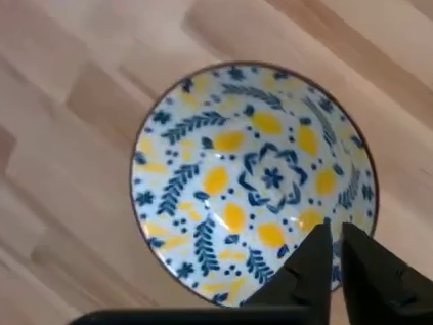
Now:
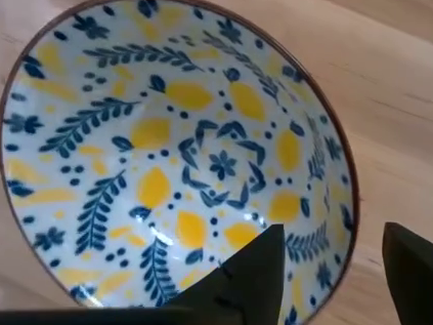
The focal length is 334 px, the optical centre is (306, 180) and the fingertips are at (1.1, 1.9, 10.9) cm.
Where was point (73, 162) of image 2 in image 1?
[174, 148]
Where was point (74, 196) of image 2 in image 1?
[166, 172]
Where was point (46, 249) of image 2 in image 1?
[141, 205]
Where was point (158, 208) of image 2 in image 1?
[214, 196]
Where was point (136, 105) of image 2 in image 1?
[228, 120]
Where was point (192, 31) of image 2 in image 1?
[298, 94]
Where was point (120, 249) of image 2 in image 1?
[183, 219]
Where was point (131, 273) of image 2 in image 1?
[187, 238]
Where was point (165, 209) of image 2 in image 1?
[219, 198]
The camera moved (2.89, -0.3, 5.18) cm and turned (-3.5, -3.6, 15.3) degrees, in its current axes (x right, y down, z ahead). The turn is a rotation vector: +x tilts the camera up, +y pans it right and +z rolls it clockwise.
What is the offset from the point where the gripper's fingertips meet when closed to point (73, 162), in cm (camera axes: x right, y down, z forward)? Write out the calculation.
In image 1: (174, 148)
Lens distortion: small
Corrected for the turn = (174, 148) rotated by (3.5, 3.6, -15.3) degrees = (191, 161)
Parallax in x = 191 - 73 = 118 px
Pixels from centre = 191 - 306 = -115 px
Depth = (focal length · move right - pixels from centre · move ahead) / parallax = (334 · 2.89 - (-115) · 5.18) / 118 = (965.26 - (-595.7)) / 118 = 1560.96 / 118 = 13.2 cm
Right of the camera ≈ -9.4 cm
Down from the camera ≈ -0.7 cm
From the fingertips = (right, down, depth) - fingertips = (-9.4, -0.7, 13.2) - (1.1, 1.9, 10.9) = (-10.5, -2.6, 2.3) cm
If I closed now, would that point be between the fingertips? no
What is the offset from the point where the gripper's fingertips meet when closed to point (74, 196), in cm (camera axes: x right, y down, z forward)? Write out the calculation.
In image 1: (166, 172)
Lens distortion: small
Corrected for the turn = (166, 172) rotated by (3.5, 3.6, -15.3) degrees = (190, 186)
Parallax in x = 190 - 74 = 116 px
Pixels from centre = 190 - 306 = -116 px
Depth = (focal length · move right - pixels from centre · move ahead) / parallax = (334 · 2.89 - (-116) · 5.18) / 116 = (965.26 - (-600.88)) / 116 = 1566.14 / 116 = 13.5 cm
Right of the camera = (x - centre x) · depth / focal length = (74 - 306) · 13.5 / 334 = -9.4 cm
Down from the camera = (y - centre y) · depth / focal length = (196 - 180) · 13.5 / 334 = 0.6 cm
From the fingertips = (right, down, depth) - fingertips = (-9.4, 0.6, 13.5) - (1.1, 1.9, 10.9) = (-10.5, -1.3, 2.6) cm
If I closed now, would that point be between the fingertips? no
